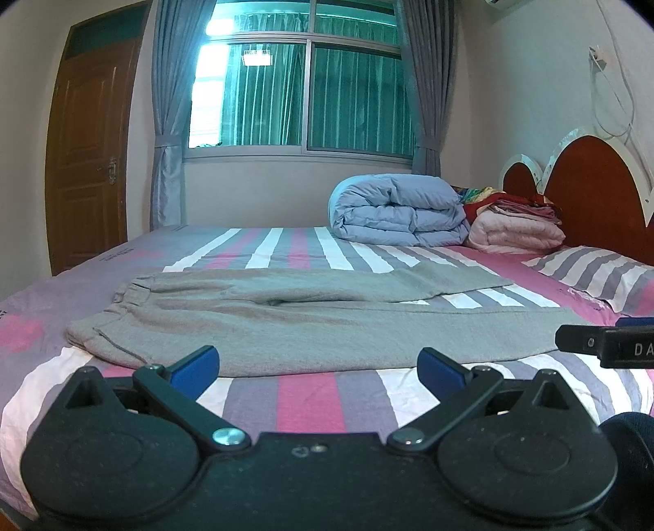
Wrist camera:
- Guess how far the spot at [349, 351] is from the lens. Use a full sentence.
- From the viewpoint of this photo, the spot at [349, 351] is 338 mm away.
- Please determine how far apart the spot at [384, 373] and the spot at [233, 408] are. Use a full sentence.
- The segment joining the spot at [384, 373] and the spot at [233, 408] has a length of 155 mm.
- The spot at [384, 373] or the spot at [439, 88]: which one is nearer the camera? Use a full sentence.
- Between the spot at [439, 88] and the spot at [384, 373], the nearer to the camera turns out to be the spot at [384, 373].
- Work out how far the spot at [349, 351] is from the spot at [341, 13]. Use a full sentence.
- The spot at [349, 351] and the spot at [341, 13] sit about 2508 mm from each other.
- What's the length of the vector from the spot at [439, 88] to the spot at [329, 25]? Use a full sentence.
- Measured point to point, the spot at [439, 88] and the spot at [329, 25] are 972 mm apart.
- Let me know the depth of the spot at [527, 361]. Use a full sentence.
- The camera is separated from the spot at [527, 361] by 306 mm.
